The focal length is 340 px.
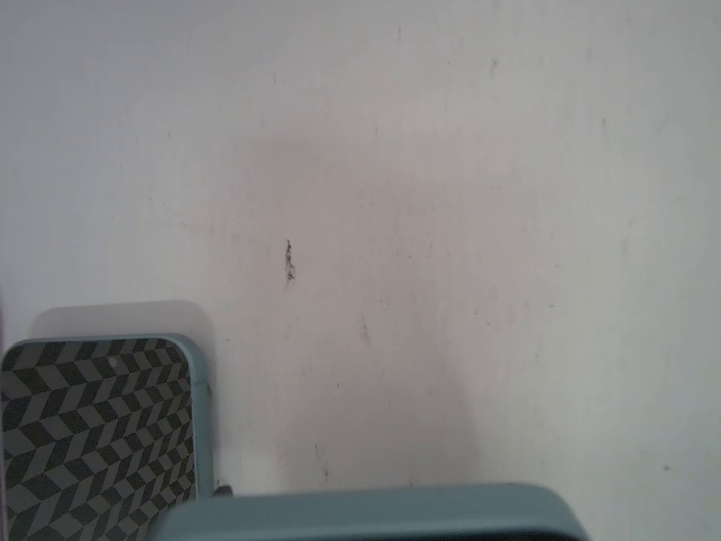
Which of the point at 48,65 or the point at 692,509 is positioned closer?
the point at 692,509

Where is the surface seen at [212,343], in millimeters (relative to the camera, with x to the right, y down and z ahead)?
(-53, 25, 121)

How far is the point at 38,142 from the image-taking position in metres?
0.134

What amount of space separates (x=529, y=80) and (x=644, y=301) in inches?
3.01

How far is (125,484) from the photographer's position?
0.354ft

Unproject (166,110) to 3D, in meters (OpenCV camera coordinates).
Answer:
(-0.072, -0.055, 0.132)

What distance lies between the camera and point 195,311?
0.402 ft

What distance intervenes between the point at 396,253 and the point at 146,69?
11.4 cm

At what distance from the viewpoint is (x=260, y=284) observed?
0.122 meters

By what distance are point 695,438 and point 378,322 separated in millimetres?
104

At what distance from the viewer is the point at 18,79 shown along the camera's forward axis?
13.8 centimetres

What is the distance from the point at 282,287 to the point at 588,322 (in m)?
0.101

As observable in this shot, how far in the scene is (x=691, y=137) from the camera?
0.381 feet

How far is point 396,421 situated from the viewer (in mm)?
113

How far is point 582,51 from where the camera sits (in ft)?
0.399

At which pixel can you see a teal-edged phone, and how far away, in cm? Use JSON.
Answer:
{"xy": [94, 440], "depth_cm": 10.9}

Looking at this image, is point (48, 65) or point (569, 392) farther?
point (48, 65)
